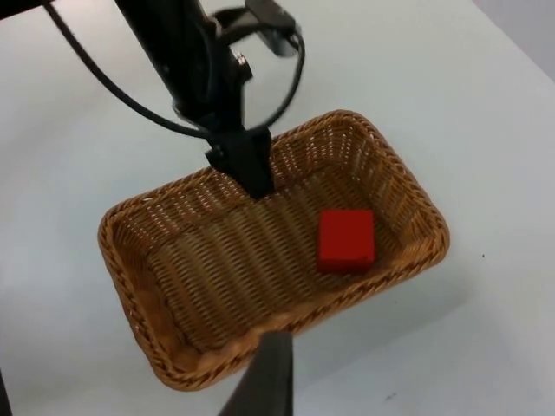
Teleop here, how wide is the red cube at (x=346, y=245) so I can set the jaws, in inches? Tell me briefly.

It's about 2.0 inches across.

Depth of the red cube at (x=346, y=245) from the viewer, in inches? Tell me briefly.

The red cube at (x=346, y=245) sits about 19.3 inches away.

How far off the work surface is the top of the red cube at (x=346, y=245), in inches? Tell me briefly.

It reaches 2.6 inches.

